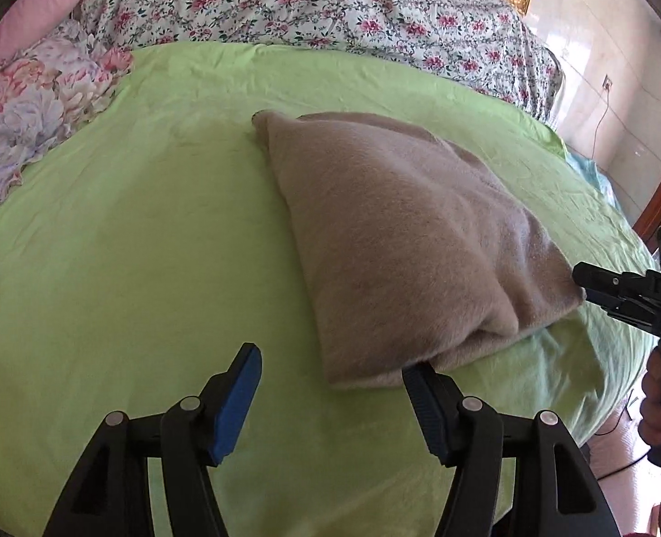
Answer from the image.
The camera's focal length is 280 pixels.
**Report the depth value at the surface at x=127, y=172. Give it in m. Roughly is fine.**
around 0.24 m

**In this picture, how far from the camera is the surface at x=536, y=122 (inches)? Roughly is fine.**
around 26 in

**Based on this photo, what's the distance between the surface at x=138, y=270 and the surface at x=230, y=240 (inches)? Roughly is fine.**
around 3 in

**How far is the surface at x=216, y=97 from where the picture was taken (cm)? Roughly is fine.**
around 38 cm

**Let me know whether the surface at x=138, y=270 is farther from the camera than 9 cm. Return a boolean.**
true

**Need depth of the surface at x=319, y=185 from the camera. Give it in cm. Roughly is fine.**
around 19 cm

